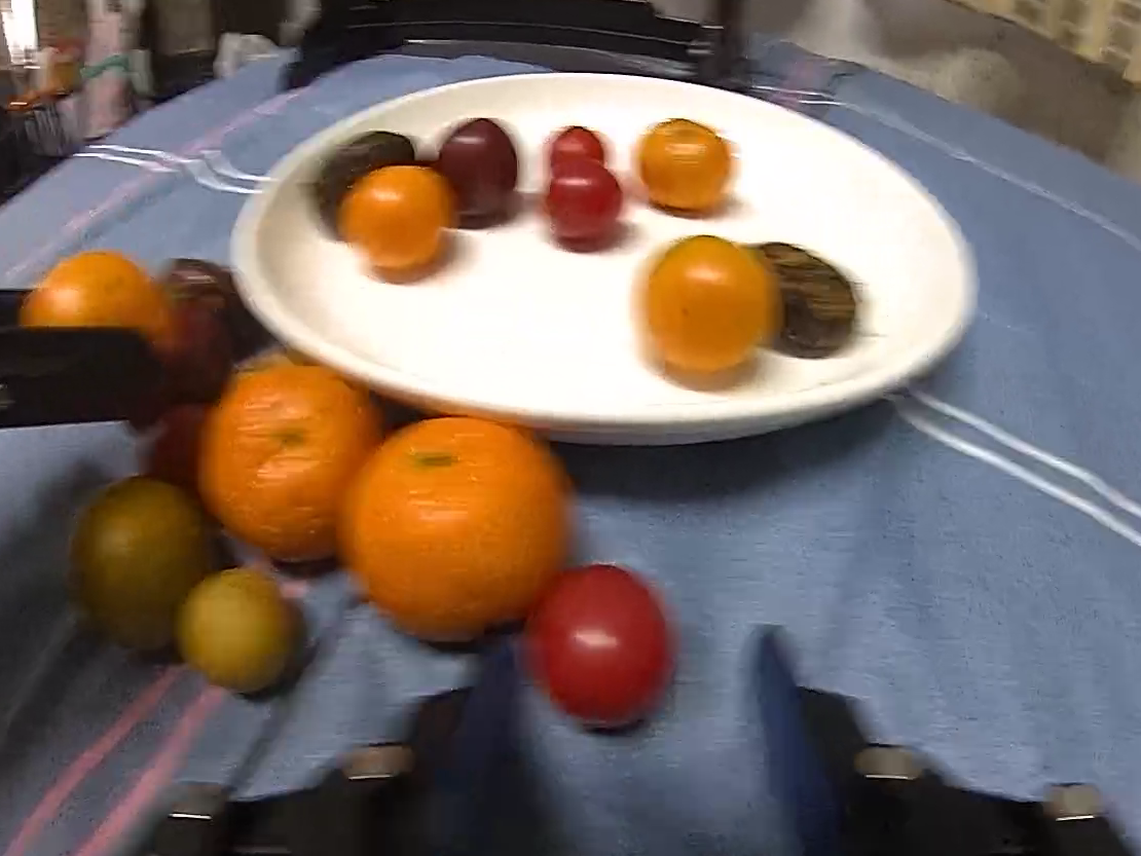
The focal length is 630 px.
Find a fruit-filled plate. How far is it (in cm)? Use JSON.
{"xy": [549, 303], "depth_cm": 19.4}
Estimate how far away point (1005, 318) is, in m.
0.23
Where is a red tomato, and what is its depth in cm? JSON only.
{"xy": [594, 637], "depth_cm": 10.6}
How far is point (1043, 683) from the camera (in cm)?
12.7
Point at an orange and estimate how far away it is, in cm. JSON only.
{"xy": [457, 512], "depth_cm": 10.7}
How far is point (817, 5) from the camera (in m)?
0.78
